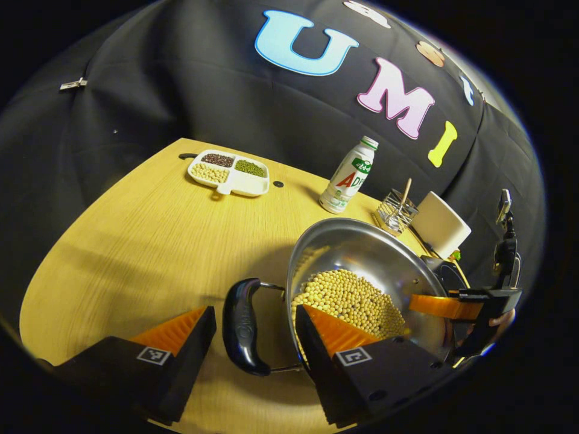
Figure out whether the point at (408, 178) or the point at (216, 223) is nearer the camera. Use a full sentence.
When the point at (216, 223) and the point at (408, 178) are compared by distance to the camera, the closer is the point at (216, 223).

Is it the point at (419, 235) or the point at (126, 123) that's farther from the camera? Use a full sentence.
Ranking the point at (419, 235) and the point at (126, 123) by depth, the farther comes out as the point at (419, 235).

In this picture, how far from the camera is the point at (325, 355) in millimetres? Use a full sentence.
The point at (325, 355) lies at roughly 73 millimeters from the camera.

Which one is closer up, the point at (146, 169) or the point at (379, 149)? Use a full sentence.
The point at (146, 169) and the point at (379, 149) differ in depth, and the closer of them is the point at (146, 169).

Give an estimate of the distance between the point at (419, 235) and the point at (379, 149). (Unit: millimetres) Use a full sentence.
The point at (419, 235) and the point at (379, 149) are 405 millimeters apart.

